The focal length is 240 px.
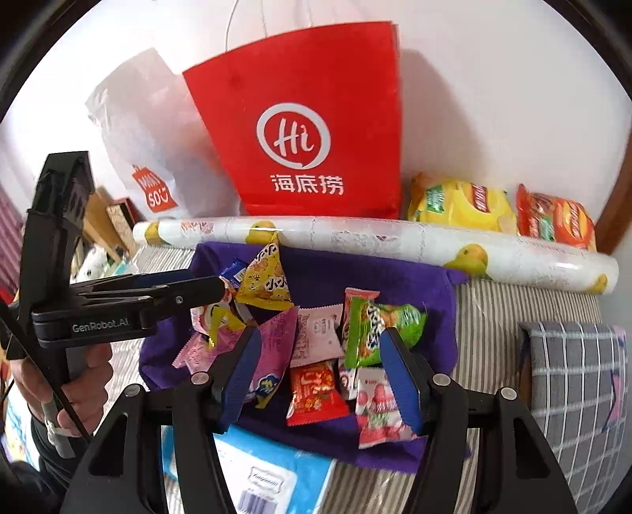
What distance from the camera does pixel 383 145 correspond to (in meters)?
0.214

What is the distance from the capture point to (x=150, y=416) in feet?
0.185

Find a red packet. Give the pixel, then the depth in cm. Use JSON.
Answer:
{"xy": [316, 392], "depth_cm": 19.9}

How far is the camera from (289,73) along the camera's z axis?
0.169 m

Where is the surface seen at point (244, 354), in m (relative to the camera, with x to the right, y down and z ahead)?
(-0.031, 0.035, 0.091)

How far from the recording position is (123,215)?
592 mm

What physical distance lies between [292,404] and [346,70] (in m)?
0.299

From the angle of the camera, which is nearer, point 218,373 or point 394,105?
point 218,373

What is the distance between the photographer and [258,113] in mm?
211

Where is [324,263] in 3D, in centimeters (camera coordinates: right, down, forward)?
(0.4, -0.6, 28.6)

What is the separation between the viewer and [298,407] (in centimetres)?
19.2

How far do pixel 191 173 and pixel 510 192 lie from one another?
0.507 meters

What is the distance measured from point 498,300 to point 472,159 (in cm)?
21.3

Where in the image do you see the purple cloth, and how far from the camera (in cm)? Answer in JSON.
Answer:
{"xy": [316, 273], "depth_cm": 29.4}

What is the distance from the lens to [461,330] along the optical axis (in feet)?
0.770

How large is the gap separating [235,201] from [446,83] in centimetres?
36.4

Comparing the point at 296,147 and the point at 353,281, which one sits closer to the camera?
the point at 296,147

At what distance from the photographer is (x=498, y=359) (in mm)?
204

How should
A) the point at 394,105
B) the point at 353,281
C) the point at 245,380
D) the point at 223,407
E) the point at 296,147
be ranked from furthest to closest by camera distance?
1. the point at 353,281
2. the point at 296,147
3. the point at 394,105
4. the point at 245,380
5. the point at 223,407
